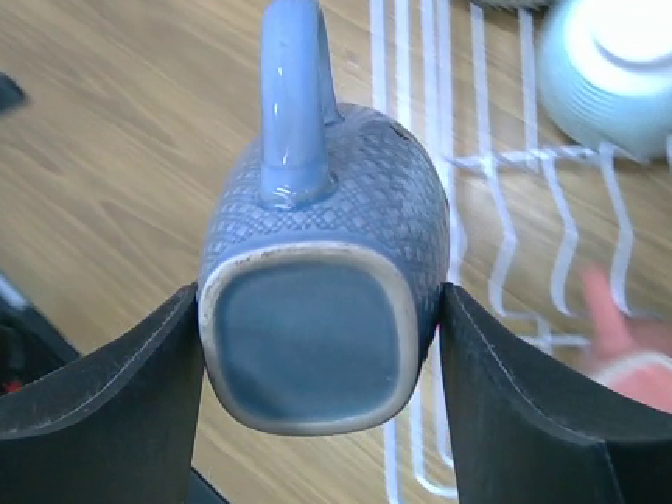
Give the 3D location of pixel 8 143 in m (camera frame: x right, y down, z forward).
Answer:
(-0.288, -0.095, 0.535)

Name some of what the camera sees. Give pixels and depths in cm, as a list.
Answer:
- grey textured mug (322, 265): 11.2 cm
- pale green bowl (649, 47): 28.2 cm

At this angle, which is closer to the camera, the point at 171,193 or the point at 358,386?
the point at 358,386

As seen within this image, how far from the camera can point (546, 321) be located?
0.37 metres

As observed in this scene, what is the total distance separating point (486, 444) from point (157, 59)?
1.518 feet

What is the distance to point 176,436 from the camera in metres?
0.12

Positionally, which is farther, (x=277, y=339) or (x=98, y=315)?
(x=98, y=315)

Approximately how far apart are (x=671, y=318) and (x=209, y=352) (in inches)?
12.16

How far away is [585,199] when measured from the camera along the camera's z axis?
14.28 inches

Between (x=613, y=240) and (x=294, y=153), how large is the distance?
0.957ft

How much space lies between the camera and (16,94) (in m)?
0.24

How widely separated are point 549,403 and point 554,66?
28.8 cm

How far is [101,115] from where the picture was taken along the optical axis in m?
0.50

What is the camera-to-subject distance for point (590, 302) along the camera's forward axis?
0.28m

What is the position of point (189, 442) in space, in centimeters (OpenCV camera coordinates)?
(-3.0, 3.8, 12.6)

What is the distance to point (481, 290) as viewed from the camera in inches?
14.99

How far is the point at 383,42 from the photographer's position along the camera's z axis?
1.367ft

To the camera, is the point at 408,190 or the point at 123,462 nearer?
the point at 123,462
